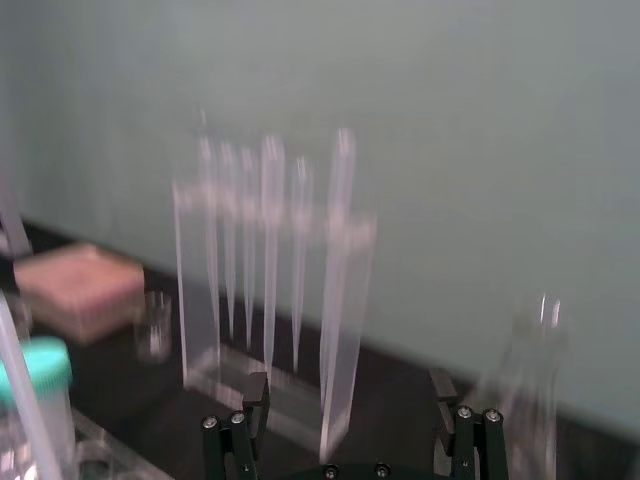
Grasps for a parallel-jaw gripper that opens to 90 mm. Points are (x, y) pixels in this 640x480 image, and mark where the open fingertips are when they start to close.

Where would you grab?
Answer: [[123, 337], [182, 326]]

